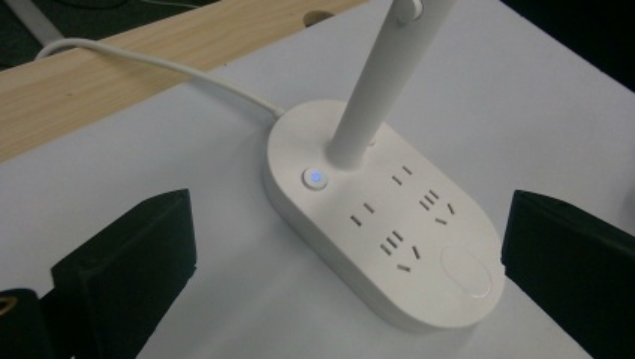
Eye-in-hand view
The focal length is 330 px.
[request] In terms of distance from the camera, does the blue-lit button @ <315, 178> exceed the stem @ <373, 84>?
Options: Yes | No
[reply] Yes
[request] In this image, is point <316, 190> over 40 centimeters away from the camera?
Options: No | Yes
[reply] No
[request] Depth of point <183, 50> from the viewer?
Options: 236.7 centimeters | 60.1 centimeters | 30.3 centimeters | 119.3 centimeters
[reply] 30.3 centimeters
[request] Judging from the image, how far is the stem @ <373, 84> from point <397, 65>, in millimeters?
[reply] 16 millimeters
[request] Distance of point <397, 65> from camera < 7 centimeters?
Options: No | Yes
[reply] No
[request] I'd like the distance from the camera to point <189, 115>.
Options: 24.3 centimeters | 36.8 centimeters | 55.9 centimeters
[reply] 24.3 centimeters
